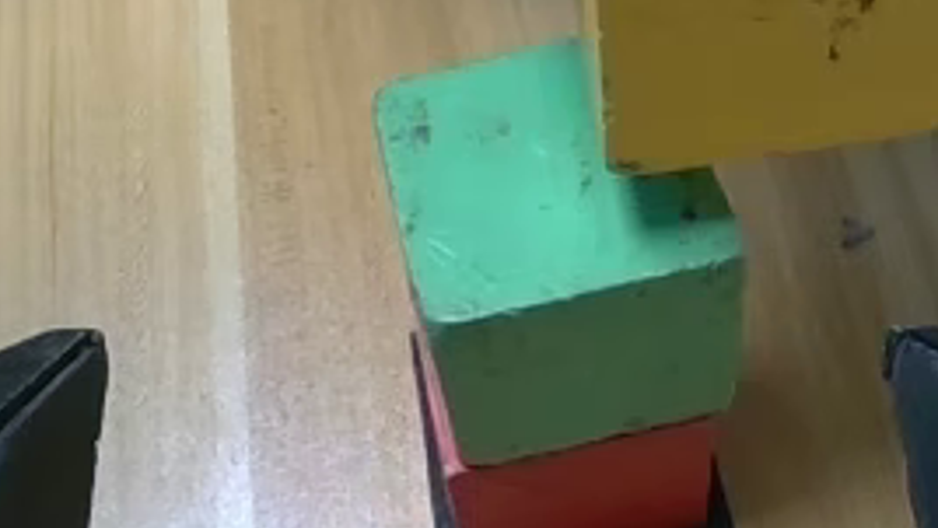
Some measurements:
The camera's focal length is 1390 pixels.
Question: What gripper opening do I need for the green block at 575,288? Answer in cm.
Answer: About 4.0 cm.

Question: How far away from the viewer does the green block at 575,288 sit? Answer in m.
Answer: Roughly 0.168 m from the viewpoint.

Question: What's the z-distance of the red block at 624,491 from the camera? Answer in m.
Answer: It's roughly 0.207 m from the lens.

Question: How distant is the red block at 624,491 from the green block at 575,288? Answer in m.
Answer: The distance is about 0.051 m.

